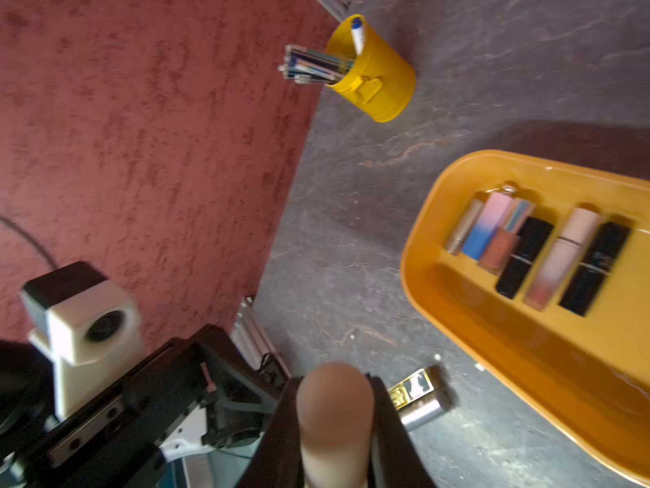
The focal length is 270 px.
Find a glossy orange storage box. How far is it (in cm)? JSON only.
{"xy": [611, 371], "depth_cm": 22.0}
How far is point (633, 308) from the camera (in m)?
0.217
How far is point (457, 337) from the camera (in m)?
0.254
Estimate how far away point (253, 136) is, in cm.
64.2
